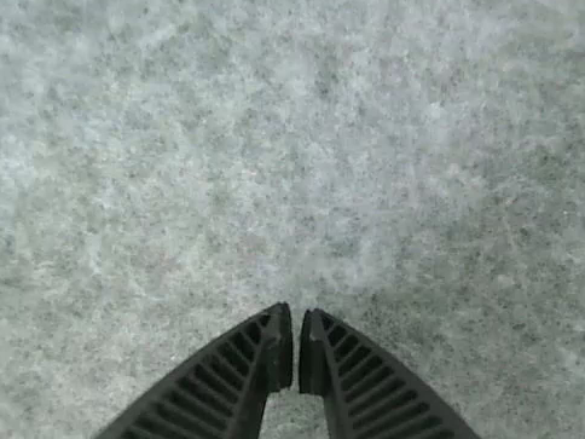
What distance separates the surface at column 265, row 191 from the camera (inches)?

5.4 in

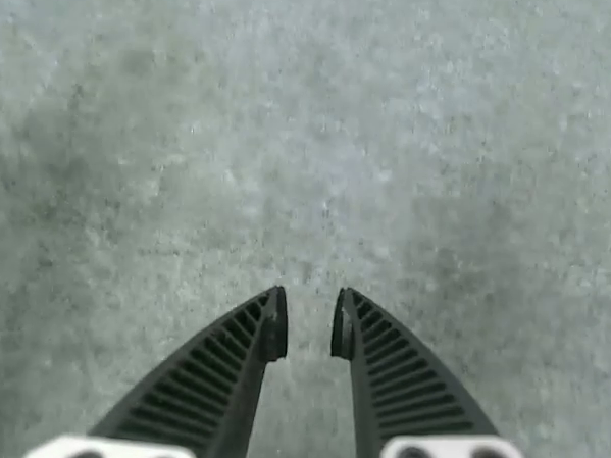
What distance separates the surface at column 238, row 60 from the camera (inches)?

13.5 in

